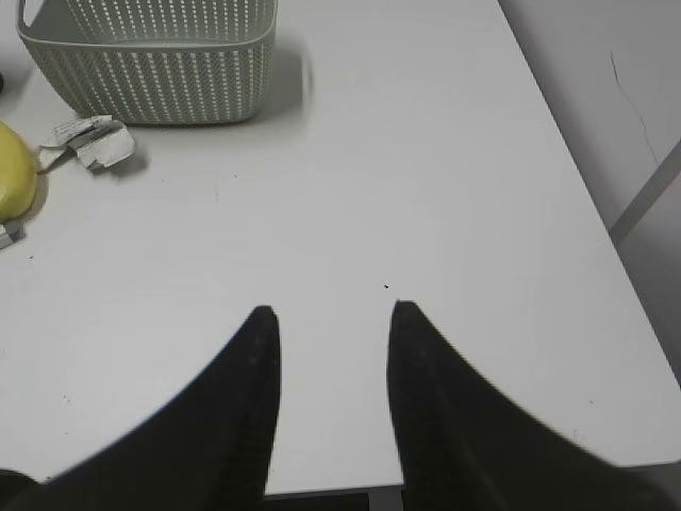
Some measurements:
* **the basket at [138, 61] left-right relation to gripper:** Left
* **measured depth of the basket:** 416 millimeters
* **required vertical fingertip shift to the basket, wrist frame:** Up: 27 millimeters
